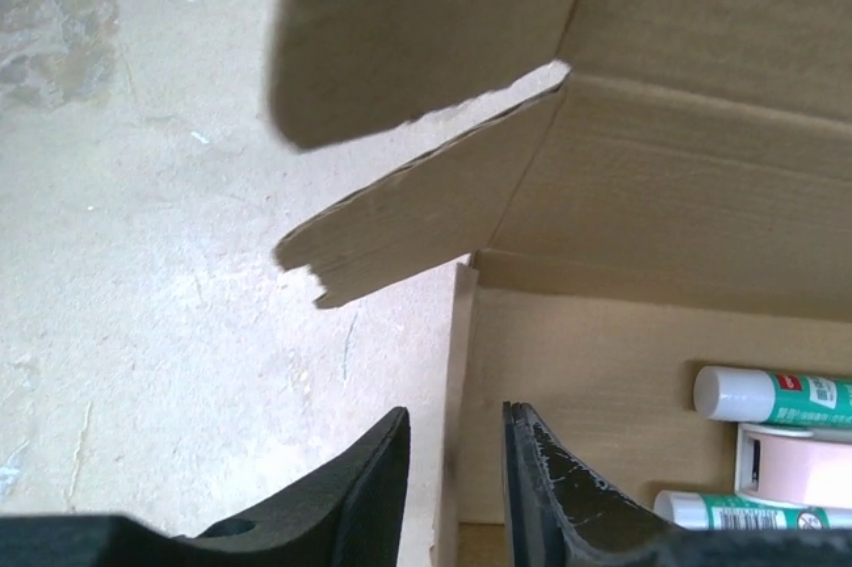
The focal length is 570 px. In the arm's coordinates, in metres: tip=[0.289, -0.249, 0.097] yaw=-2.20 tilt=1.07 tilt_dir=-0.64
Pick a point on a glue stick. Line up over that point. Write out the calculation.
Glue stick: at (737, 394)
Spot straight below the gripper: (466, 424)
Gap right in the image ≈ 0.096 m
Gap up in the image ≈ 0.009 m
Image right, in the arm's axes = (cos(yaw), sin(yaw)) = (cos(-2.20), sin(-2.20)) = (-0.589, -0.808)
Image up, in the arm's axes = (-sin(yaw), cos(yaw)) = (0.808, -0.589)
Move = gap right × image right + gap up × image up = 0.096 × (-0.589, -0.808) + 0.009 × (0.808, -0.589) = (-0.049, -0.083) m
Target = tip + move = (0.289, -0.249) + (-0.049, -0.083) = (0.240, -0.332) m
Length of the move = √((-0.049)² + (-0.083)²) = 0.096 m
Lined up before moving (within 0.02 m)? 0.096 ≥ 0.02, so no
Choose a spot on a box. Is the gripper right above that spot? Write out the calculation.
Box: at (756, 196)
Spot straight below the gripper: (466, 424)
Gap right in the image ≈ 0.057 m
Gap up in the image ≈ 0.037 m
Image right, in the arm's axes = (cos(yaw), sin(yaw)) = (cos(-2.20), sin(-2.20)) = (-0.589, -0.808)
Image up, in the arm's axes = (-sin(yaw), cos(yaw)) = (0.808, -0.589)
Move = gap right × image right + gap up × image up = 0.057 × (-0.589, -0.808) + 0.037 × (0.808, -0.589) = (-0.004, -0.068) m
Target = tip + move = (0.289, -0.249) + (-0.004, -0.068) = (0.285, -0.317) m
Length of the move = √((-0.004)² + (-0.068)²) = 0.068 m
Lined up (within 0.02 m)? 0.068 ≥ 0.02, so no
